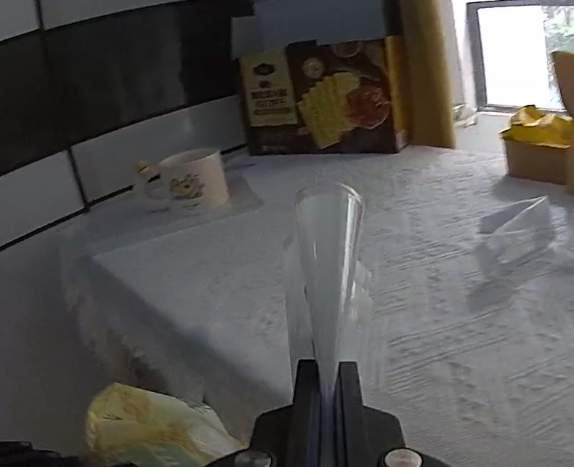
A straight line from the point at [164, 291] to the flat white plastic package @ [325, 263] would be 36 centimetres long.
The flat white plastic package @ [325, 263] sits 13 centimetres from the camera.
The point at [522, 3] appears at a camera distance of 192 centimetres.
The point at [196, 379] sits 39 centimetres from the camera.
